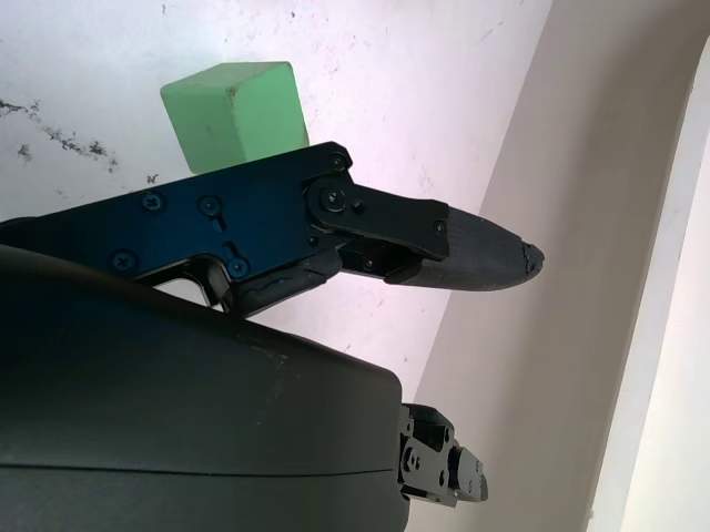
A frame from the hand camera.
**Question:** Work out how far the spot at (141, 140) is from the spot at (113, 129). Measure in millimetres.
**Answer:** 14 millimeters.

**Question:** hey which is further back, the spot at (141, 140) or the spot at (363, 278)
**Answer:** The spot at (363, 278).

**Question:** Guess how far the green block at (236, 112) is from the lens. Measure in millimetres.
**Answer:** 199 millimeters.

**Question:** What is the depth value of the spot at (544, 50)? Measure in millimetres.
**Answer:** 837 millimeters.

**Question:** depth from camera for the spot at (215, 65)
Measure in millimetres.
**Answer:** 241 millimeters.

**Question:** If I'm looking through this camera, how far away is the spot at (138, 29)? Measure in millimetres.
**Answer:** 202 millimeters.

